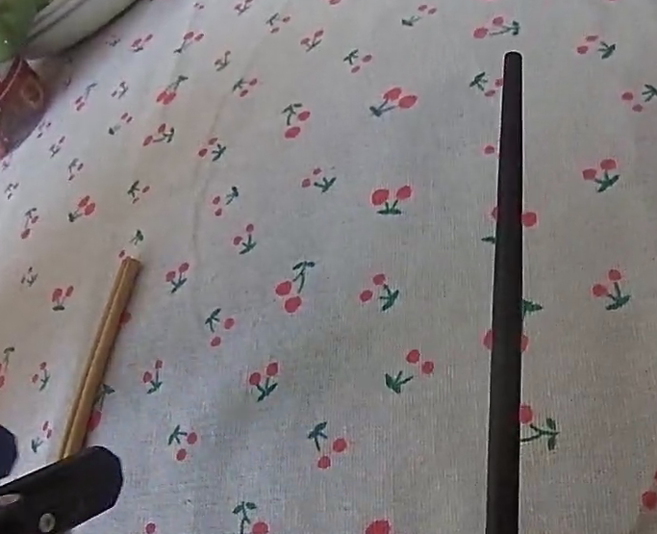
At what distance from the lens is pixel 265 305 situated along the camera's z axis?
0.23 m

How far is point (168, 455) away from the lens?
0.22m

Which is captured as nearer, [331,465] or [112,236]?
[331,465]

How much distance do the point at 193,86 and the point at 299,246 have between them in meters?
0.13

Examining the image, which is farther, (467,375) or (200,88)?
(200,88)

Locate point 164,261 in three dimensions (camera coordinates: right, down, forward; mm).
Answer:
(-63, -4, 268)

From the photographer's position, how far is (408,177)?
231 mm

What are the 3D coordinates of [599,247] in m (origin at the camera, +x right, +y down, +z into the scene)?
(0.073, -0.007, 0.185)

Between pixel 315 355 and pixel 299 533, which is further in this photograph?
pixel 315 355

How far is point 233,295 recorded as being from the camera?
0.789 ft

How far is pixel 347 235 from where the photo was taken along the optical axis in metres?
0.23

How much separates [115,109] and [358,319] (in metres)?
0.21

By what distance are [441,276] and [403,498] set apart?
6.5 centimetres

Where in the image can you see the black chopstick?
[506, 335]

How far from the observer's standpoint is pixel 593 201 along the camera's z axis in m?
0.19

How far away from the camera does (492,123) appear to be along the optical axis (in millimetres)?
228

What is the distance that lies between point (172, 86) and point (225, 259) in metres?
0.12

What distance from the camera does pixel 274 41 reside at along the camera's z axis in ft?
1.02
